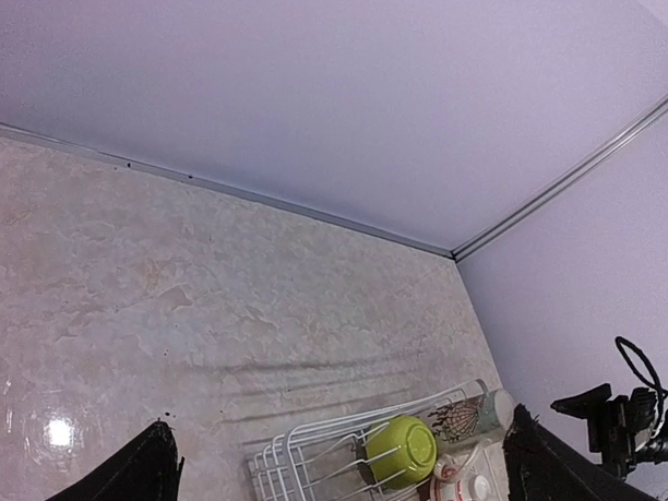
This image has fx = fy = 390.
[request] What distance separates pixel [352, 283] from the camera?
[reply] 0.68 m.
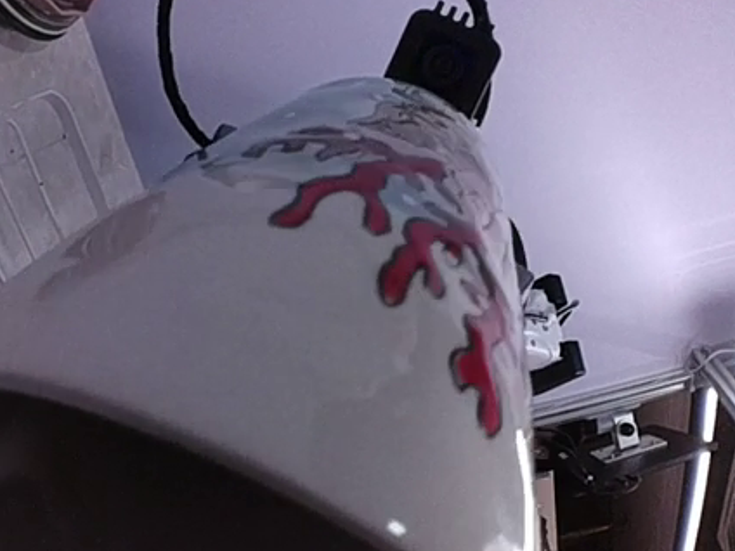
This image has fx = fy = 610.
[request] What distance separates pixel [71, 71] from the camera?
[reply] 0.58 m.
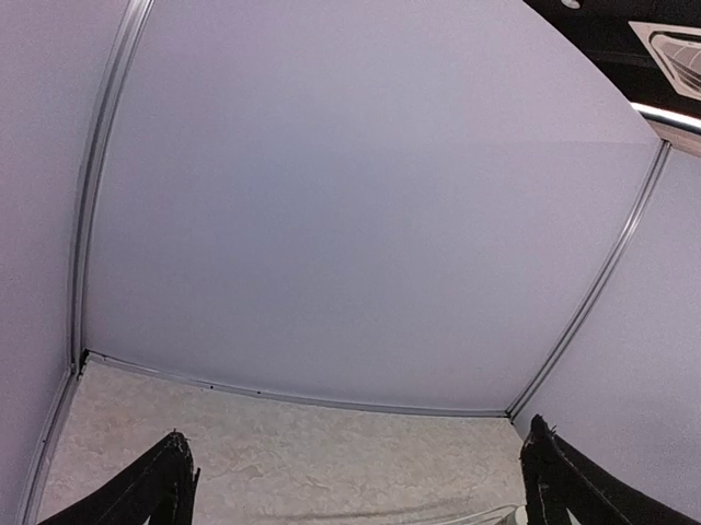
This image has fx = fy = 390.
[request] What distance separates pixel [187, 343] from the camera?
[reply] 0.70 m.
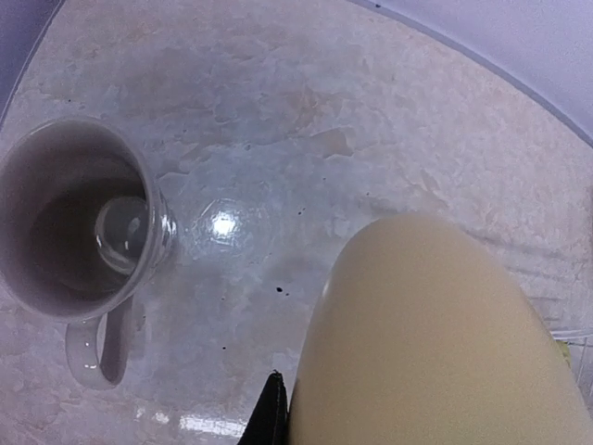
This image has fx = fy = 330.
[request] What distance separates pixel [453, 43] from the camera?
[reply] 0.37 m.
